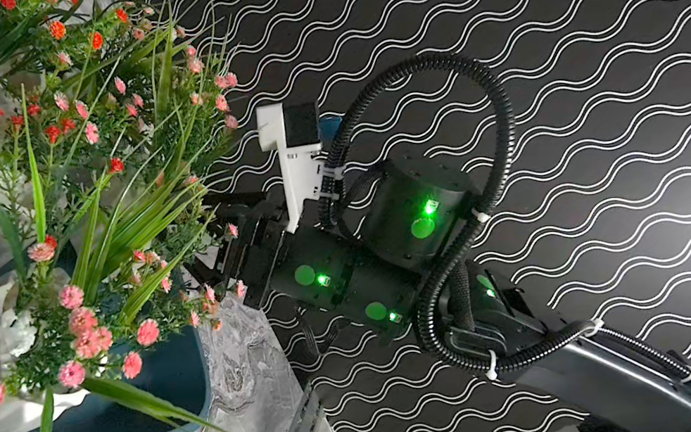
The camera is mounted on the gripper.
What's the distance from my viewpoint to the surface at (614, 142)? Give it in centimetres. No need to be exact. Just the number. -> 70
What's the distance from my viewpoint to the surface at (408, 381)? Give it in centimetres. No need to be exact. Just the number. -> 79
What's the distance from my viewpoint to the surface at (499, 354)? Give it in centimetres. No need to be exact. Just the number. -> 39
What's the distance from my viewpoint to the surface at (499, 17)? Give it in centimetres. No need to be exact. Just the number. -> 72
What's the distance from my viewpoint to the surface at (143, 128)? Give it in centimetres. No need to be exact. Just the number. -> 30
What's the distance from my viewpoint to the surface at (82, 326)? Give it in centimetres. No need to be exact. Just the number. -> 17
